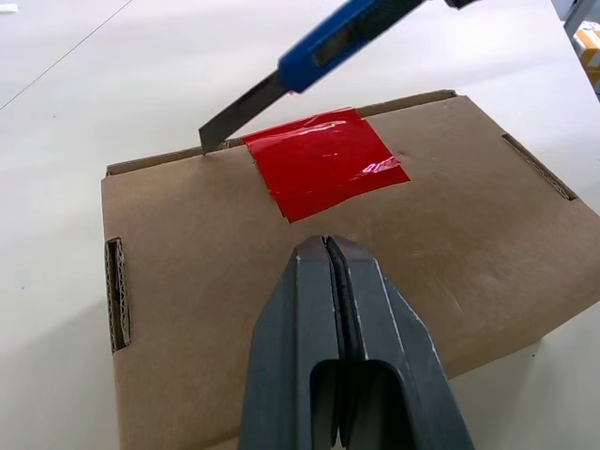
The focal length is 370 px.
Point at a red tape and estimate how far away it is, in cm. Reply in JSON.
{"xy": [323, 159], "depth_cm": 13.6}
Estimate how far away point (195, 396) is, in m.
0.08
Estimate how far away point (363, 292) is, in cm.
6.8
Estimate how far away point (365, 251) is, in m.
0.09
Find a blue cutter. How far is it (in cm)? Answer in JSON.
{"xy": [352, 32], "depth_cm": 10.3}
